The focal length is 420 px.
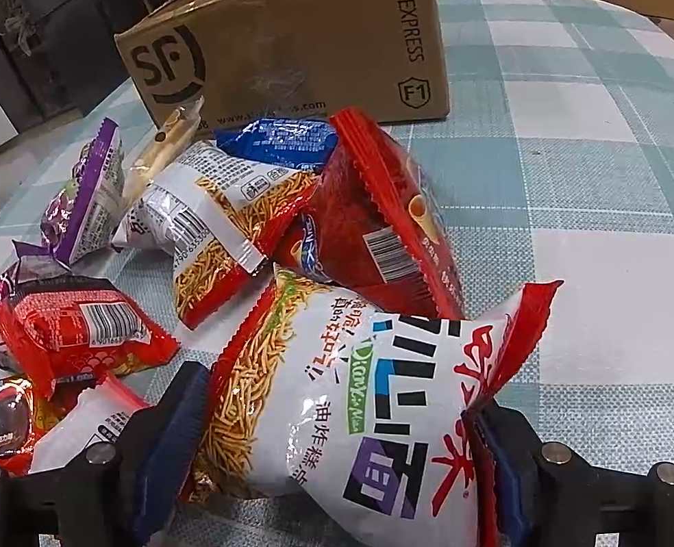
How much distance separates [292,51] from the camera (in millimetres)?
236

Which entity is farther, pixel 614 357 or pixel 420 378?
pixel 614 357

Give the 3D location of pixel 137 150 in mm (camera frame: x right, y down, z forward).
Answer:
(-189, -115, 354)

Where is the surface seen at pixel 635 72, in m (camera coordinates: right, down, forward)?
(0.261, -0.172, 0.265)

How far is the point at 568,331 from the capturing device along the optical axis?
0.150 meters

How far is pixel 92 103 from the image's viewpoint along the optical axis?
6.945 feet

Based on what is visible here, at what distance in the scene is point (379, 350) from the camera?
0.331 ft

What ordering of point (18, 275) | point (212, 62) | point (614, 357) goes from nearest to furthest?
1. point (614, 357)
2. point (18, 275)
3. point (212, 62)

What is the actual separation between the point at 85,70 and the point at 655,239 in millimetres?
2666

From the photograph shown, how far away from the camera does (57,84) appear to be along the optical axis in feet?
6.893

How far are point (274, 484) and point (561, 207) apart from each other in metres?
0.184

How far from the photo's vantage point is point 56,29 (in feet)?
5.572

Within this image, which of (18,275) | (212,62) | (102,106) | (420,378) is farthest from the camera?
(102,106)

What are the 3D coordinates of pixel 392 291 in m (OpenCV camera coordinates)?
(0.019, 0.006, 0.144)

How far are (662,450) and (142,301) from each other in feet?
0.846

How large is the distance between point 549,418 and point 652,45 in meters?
0.417

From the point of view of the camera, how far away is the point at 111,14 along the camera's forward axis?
5.411 feet

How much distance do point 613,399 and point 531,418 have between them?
1.34 inches

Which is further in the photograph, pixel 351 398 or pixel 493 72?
pixel 493 72

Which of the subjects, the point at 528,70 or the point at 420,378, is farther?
the point at 528,70

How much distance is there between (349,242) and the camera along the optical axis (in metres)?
0.148

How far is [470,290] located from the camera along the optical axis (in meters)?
0.175

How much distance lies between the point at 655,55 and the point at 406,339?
16.44 inches
